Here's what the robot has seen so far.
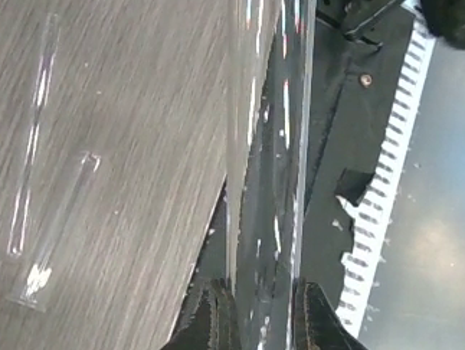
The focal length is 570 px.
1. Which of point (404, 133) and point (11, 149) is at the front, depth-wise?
point (11, 149)
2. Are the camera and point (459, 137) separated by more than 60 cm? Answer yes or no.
No
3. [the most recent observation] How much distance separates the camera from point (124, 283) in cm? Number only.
34.5
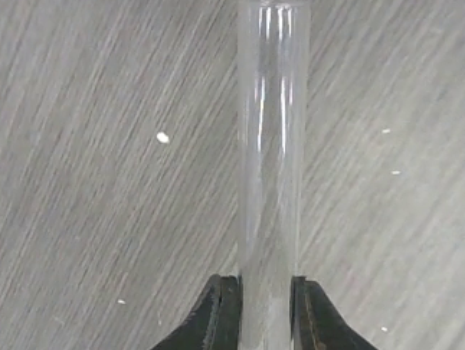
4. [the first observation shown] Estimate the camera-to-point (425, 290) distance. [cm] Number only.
41.6
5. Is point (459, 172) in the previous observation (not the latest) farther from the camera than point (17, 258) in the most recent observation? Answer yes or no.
Yes
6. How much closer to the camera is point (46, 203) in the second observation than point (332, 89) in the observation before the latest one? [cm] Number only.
15.9
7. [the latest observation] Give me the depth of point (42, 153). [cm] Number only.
25.7
